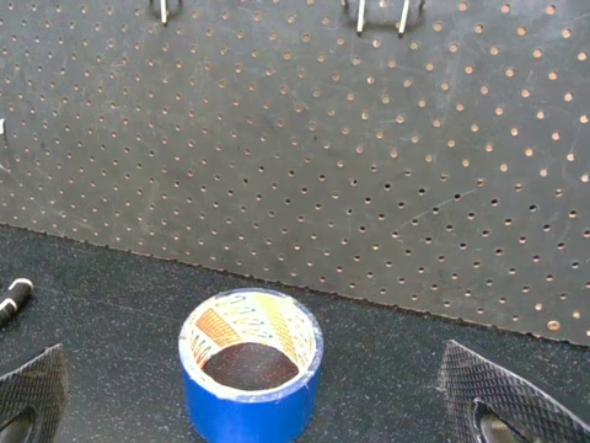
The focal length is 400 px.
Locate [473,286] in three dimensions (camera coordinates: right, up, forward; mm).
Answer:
(144, -53, 342)

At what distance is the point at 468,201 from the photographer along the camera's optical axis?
1.056 ft

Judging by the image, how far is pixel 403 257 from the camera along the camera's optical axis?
346 millimetres

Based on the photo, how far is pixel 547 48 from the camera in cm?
28.1

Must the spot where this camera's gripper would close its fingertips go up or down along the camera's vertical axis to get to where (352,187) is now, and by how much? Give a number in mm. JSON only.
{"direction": "up", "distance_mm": 59}

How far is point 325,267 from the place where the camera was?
1.187ft

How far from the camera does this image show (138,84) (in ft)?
1.115

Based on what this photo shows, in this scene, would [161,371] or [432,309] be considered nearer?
[161,371]

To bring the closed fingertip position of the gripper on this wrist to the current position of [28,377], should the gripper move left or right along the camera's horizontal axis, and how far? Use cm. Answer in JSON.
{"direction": "left", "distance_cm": 4.4}

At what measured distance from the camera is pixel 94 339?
29.3 cm

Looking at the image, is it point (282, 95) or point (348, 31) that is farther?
point (282, 95)

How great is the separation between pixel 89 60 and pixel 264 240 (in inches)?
8.82

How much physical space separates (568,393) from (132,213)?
0.381 m

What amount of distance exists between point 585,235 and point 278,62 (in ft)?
0.858

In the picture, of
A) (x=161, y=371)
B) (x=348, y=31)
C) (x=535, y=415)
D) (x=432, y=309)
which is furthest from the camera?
(x=432, y=309)

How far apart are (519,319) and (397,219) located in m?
0.128

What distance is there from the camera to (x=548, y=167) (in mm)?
304

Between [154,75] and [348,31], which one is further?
[154,75]

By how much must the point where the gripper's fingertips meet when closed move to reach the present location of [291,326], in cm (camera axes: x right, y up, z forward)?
(0.7, -3.6, 16.0)

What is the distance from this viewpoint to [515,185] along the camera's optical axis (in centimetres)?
31.2

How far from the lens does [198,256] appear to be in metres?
0.383

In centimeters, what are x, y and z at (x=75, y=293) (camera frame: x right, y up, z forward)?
(-19.3, -6.3, 33.4)

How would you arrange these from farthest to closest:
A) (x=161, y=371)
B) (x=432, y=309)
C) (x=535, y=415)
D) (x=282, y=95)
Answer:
(x=432, y=309) → (x=282, y=95) → (x=161, y=371) → (x=535, y=415)

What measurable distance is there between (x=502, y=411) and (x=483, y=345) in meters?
0.284

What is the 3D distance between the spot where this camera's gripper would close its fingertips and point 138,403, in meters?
0.199

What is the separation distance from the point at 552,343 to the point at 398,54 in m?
0.258

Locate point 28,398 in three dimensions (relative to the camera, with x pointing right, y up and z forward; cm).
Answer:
(-5.4, -3.6, 7.5)
